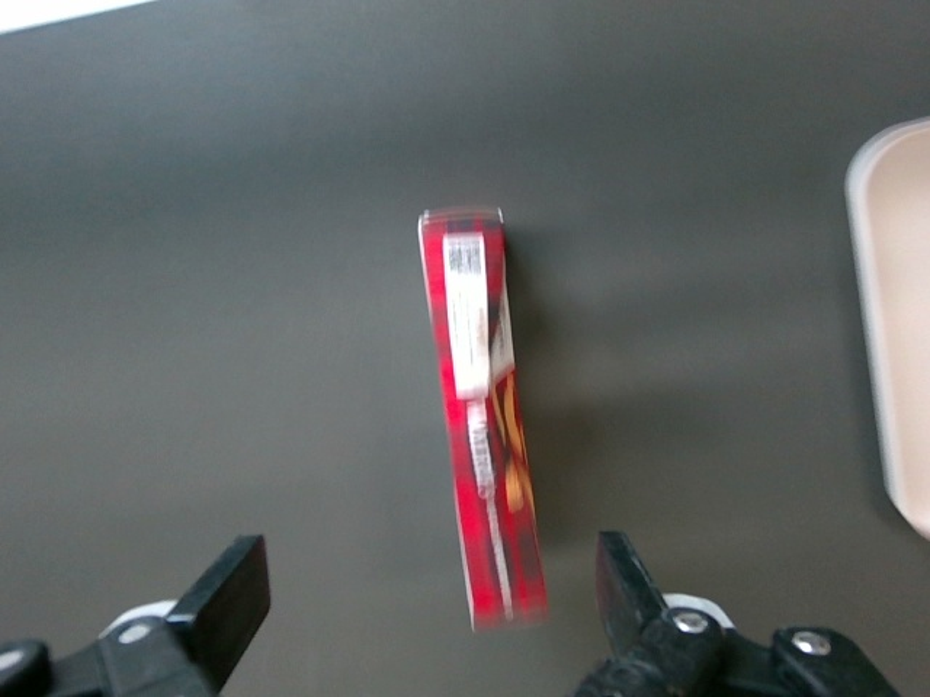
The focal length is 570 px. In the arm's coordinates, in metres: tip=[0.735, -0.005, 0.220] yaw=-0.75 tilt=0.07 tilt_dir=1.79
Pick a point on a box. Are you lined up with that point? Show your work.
Box: pixel (486, 421)
Where the gripper would land: (457, 430)
Offset right in the picture ≈ 0.015 m
Offset up in the picture ≈ 0.004 m
Picture right, in the arm's axes = (cos(yaw), sin(yaw)) = (cos(-0.75), sin(-0.75)) = (0.732, -0.682)
Picture up, in the arm's axes = (-sin(yaw), cos(yaw)) = (0.682, 0.732)
Move = offset right × picture right + offset up × picture up = 0.015 × (0.732, -0.682) + 0.004 × (0.682, 0.732) = (0.014, -0.007) m
Target = tip + move = (0.735, -0.005) + (0.014, -0.007) = (0.749, -0.012) m
Distance to move = √(0.014² + (-0.007)²) = 0.016 m
Lined up (within 0.02 m)? 0.016 < 0.02, so yes
